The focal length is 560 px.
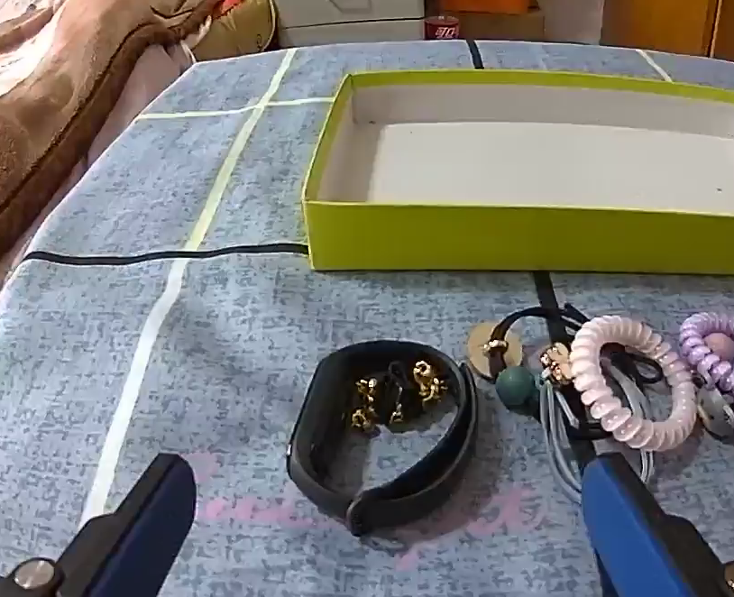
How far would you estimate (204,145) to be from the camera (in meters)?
0.327

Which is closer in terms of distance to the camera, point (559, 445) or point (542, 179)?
point (559, 445)

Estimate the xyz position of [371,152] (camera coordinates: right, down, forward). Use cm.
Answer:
(0.2, -8.0, 29.9)

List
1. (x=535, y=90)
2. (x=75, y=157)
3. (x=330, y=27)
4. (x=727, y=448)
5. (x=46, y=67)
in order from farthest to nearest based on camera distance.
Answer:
(x=330, y=27) → (x=46, y=67) → (x=75, y=157) → (x=535, y=90) → (x=727, y=448)

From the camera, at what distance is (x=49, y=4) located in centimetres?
123.3

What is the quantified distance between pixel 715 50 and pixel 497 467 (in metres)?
1.156

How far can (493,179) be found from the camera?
0.270m

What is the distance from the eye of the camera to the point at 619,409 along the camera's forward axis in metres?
0.146

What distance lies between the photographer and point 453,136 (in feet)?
1.007

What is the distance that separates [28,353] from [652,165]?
0.325 m

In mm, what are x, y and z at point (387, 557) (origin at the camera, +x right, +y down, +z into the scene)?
(5, 71, 140)

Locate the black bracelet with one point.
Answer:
[386, 442]

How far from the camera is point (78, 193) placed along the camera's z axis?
11.71 inches

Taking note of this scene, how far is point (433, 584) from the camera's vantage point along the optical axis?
13.2cm

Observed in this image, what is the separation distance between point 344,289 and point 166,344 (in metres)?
0.074

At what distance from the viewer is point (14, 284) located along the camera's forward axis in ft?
0.763

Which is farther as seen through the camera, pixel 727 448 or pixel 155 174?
pixel 155 174

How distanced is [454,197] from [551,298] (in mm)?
77
